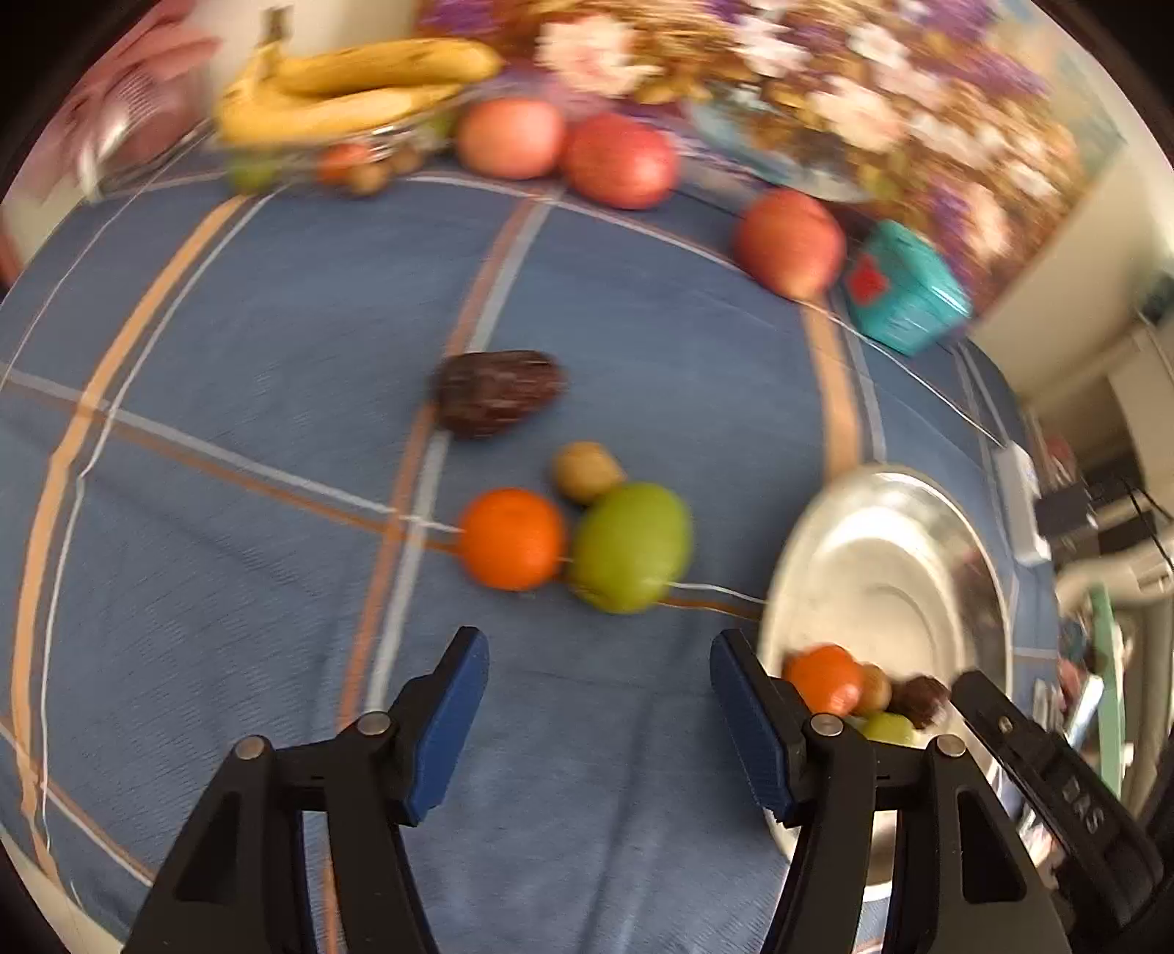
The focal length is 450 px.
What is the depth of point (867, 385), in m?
0.261
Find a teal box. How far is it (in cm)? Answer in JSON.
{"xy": [902, 296], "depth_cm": 24.9}
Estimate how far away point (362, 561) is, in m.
0.154
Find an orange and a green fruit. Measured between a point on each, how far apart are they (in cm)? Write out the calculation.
Orange: pixel (511, 541), depth ≈ 14.7 cm
Green fruit: pixel (633, 541), depth ≈ 15.3 cm
Difference across the image ≈ 4.0 cm
Depth difference = 15.3 − 14.7 = 0.6 cm
Total distance = √(difference across the image² + depth difference²) = √(4.0² + 0.6²) = 4.0 cm
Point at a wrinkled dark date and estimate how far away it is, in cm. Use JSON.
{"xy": [483, 392], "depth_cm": 15.8}
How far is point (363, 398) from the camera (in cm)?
17.3
